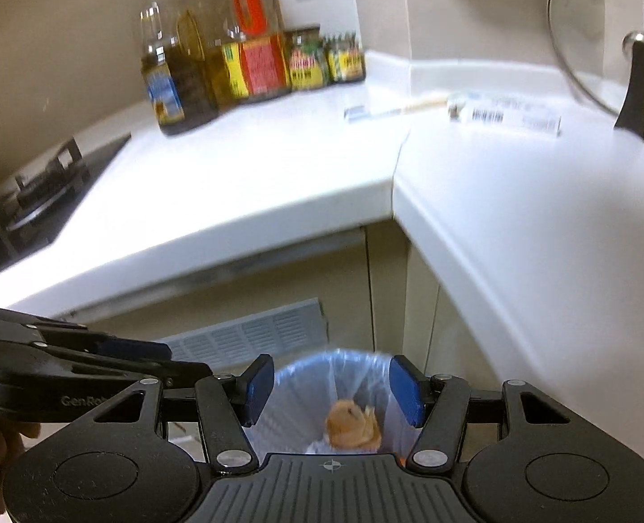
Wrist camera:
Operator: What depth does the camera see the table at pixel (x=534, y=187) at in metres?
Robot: Somewhere near 0.233 m.
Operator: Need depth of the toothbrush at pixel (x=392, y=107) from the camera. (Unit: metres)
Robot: Estimated at 0.410 m.
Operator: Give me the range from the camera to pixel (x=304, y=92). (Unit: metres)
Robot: It's roughly 0.553 m from the lens.
